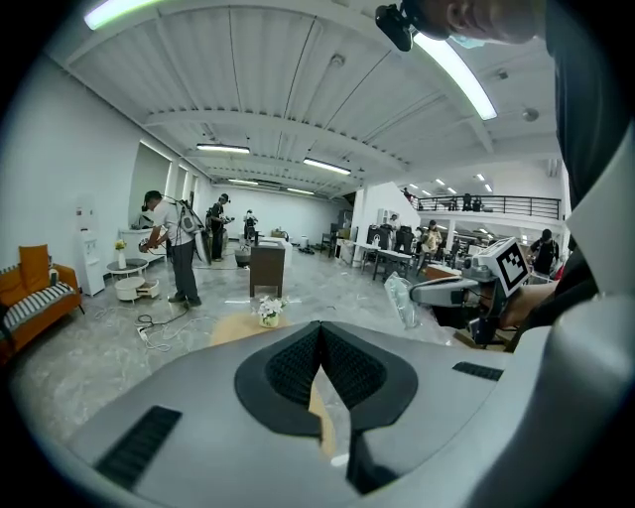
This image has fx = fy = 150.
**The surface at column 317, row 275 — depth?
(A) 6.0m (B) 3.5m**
(B)

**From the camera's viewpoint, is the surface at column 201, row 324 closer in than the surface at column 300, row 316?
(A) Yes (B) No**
(A)

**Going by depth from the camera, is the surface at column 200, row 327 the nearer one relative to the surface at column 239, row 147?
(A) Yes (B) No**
(A)

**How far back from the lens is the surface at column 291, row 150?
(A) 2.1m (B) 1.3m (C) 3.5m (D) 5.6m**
(C)

